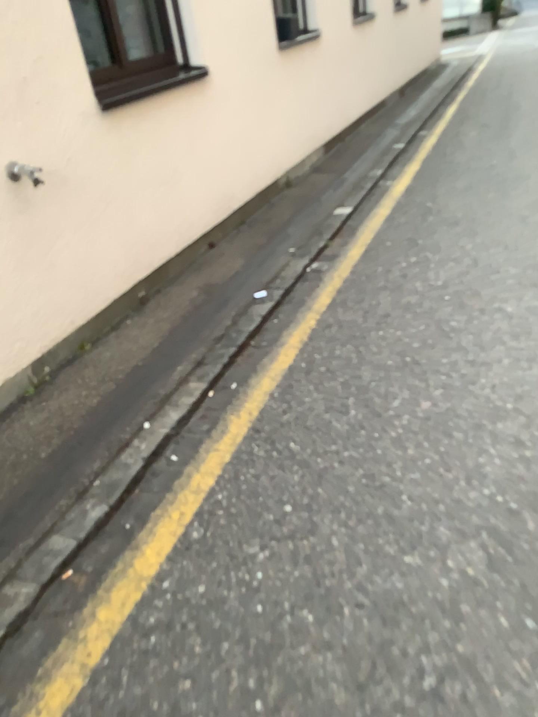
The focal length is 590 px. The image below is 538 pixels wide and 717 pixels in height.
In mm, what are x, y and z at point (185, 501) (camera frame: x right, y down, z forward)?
(-269, 490, 1903)

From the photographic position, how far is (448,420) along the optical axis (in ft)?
6.77

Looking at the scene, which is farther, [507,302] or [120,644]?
[507,302]

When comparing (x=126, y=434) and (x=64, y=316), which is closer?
(x=126, y=434)

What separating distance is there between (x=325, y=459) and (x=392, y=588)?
0.56m

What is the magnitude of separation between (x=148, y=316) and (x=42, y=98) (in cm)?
116

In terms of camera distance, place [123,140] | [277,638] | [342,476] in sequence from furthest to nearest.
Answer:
[123,140] > [342,476] > [277,638]

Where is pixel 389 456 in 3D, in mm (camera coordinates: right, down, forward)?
(404, 352, 1945)

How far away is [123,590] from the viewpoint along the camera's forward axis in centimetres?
161

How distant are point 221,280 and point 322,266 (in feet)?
2.07

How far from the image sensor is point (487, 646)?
131cm

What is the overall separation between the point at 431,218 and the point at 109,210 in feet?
7.40

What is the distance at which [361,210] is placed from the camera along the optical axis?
4496 millimetres

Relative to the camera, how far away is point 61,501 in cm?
193

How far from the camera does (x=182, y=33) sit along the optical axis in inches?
141

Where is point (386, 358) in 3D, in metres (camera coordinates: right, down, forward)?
(0.51, 0.03, 2.50)

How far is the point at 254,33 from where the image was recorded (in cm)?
448

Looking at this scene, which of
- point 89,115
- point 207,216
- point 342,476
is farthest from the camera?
point 207,216

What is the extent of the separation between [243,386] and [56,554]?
102 centimetres

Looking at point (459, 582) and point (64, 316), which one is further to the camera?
point (64, 316)

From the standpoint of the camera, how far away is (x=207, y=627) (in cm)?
147

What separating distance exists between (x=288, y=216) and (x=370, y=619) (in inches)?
140

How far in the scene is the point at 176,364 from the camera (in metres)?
2.67
